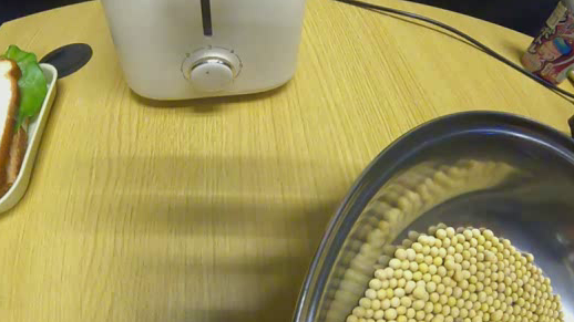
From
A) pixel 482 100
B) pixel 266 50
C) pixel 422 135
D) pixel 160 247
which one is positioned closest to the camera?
pixel 422 135

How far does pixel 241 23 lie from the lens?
0.613 ft

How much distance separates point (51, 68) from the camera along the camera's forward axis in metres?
0.226

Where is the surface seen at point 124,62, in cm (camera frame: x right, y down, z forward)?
(-10.0, -7.7, 20.4)

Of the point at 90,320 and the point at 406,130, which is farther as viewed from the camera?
the point at 406,130

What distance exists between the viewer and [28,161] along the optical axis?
17.9 cm

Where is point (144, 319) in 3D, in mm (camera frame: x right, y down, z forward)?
(-71, 88, 149)

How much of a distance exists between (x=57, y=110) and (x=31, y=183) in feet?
0.233

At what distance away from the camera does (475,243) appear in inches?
7.75

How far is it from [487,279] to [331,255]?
138 mm

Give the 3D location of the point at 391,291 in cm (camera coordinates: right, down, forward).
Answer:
(5.8, 7.7, 17.2)

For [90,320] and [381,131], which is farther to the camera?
[381,131]

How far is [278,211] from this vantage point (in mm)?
195

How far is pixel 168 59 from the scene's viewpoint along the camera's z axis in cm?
19.8

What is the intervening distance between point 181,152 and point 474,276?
7.86 inches

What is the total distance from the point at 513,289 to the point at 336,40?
0.860ft

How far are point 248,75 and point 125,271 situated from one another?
0.501ft

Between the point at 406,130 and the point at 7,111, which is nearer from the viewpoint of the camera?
the point at 7,111

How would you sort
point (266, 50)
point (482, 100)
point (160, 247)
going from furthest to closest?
point (482, 100) > point (266, 50) > point (160, 247)

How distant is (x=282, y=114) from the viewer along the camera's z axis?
0.780 feet

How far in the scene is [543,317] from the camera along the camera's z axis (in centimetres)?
17.2

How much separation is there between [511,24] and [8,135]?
659 mm

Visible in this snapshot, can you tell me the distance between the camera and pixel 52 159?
198 mm
